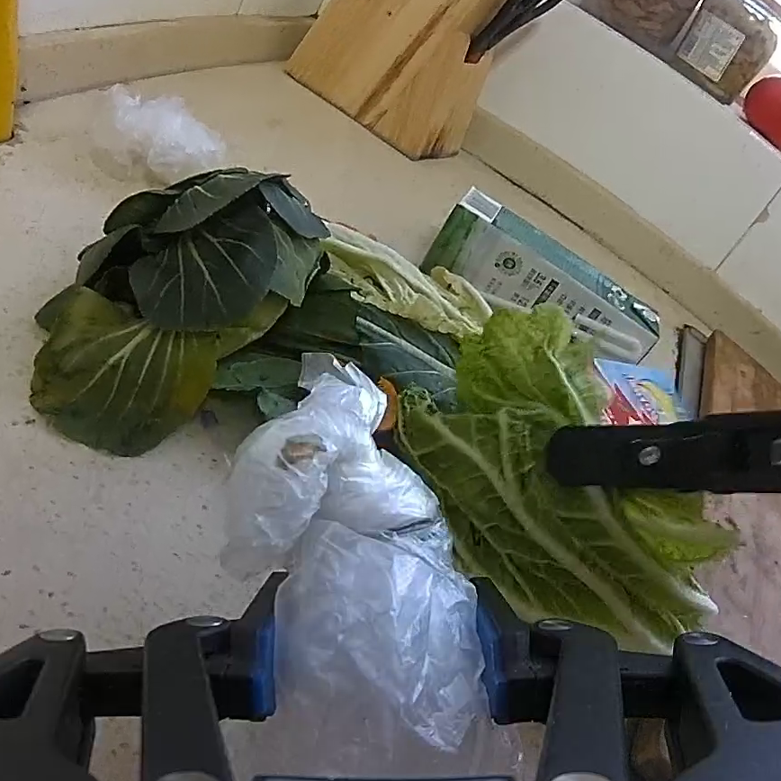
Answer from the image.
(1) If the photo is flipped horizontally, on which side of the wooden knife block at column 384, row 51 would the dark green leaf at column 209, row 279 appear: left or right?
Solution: right
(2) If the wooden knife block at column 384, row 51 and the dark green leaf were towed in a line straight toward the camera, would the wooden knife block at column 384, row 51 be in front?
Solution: no
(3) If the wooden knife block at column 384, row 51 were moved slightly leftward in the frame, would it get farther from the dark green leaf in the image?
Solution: no
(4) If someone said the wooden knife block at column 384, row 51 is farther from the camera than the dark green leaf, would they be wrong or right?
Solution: right
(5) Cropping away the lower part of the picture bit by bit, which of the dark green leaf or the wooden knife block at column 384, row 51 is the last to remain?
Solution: the wooden knife block
